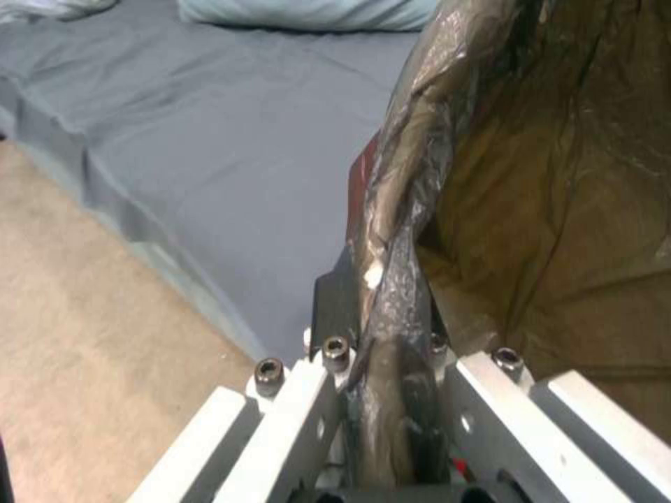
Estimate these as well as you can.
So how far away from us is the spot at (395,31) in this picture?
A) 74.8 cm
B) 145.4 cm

A

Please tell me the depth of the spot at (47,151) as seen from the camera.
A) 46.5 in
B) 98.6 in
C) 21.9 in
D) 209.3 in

C

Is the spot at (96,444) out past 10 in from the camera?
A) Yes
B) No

A

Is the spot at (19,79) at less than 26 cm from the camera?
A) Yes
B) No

B

